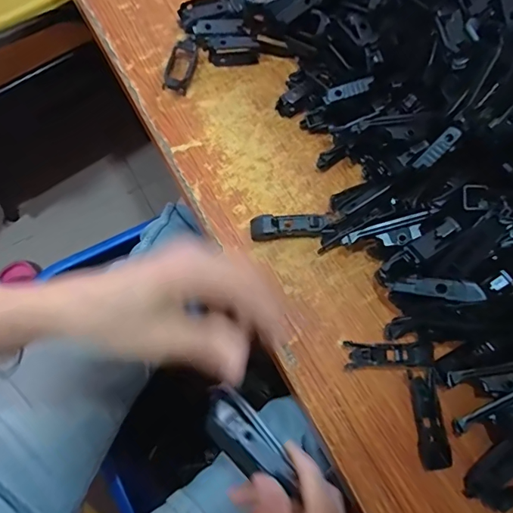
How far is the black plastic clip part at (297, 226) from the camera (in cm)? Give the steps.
Edges: (250, 229), (335, 222)
Physical size ≈ 7.0 cm
Apparent size = √((335 - 250)² + (229 - 222)²) = 85 px
Focal length ≈ 440 px
Depth = focal length × physical size / apparent size = 440 × 7.0 / 85 = 36.2 cm
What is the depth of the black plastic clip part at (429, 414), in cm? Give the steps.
Edges: (420, 376), (437, 470)
Physical size ≈ 7.1 cm
Apparent size = √((437 - 420)² + (470 - 376)²) = 96 px
Depth = focal length × physical size / apparent size = 440 × 7.1 / 96 = 32.5 cm
